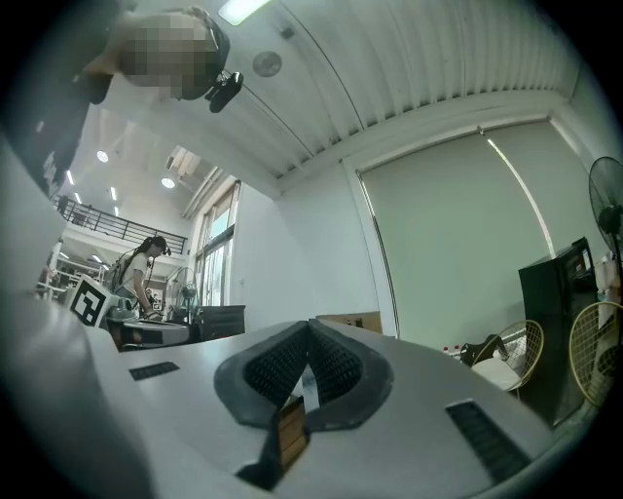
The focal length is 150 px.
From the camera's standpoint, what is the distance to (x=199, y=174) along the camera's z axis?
4027 millimetres

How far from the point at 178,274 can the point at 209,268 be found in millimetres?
1887

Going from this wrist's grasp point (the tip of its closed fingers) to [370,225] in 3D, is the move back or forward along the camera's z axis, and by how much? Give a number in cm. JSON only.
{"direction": "forward", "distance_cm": 115.8}

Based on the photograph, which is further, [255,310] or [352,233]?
[255,310]

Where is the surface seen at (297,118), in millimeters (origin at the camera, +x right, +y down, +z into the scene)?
(-129, -1370, 1288)

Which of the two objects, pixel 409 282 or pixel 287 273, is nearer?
pixel 409 282

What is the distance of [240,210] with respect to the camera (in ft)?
9.15

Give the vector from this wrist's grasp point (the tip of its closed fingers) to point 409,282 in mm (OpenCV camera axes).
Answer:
(868, 260, 1000)

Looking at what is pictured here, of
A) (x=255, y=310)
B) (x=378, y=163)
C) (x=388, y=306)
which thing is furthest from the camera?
(x=255, y=310)

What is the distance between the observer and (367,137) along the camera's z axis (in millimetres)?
1393

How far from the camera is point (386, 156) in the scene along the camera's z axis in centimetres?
144.0

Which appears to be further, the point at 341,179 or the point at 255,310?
the point at 255,310

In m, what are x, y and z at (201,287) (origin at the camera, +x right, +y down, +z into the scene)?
(-3.268, 1.243, 3.768)

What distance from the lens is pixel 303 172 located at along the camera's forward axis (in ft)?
5.91

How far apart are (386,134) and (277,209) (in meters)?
1.68

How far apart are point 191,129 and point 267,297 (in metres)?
2.12

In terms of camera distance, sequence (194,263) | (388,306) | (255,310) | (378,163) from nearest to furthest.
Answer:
1. (388,306)
2. (378,163)
3. (255,310)
4. (194,263)

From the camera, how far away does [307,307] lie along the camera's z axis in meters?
1.44

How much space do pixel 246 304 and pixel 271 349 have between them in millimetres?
2283

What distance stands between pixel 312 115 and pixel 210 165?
4.16 meters

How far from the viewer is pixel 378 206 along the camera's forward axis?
1431mm

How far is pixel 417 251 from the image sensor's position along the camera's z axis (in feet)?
3.70

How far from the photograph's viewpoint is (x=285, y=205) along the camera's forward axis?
2.00 metres

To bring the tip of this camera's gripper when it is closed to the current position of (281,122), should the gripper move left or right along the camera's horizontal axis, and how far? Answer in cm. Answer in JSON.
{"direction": "left", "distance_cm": 28.9}

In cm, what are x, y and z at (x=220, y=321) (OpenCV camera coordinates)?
(-91.7, 77.7, 128.6)

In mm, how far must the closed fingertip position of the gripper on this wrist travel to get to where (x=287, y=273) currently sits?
1629

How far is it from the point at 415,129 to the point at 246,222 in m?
2.79
